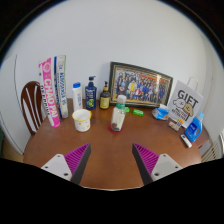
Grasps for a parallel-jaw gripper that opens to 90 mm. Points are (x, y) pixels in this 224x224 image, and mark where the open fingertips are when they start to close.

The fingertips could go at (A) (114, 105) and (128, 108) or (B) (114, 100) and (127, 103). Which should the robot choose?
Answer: B

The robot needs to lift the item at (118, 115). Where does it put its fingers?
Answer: [[114, 101], [127, 103]]

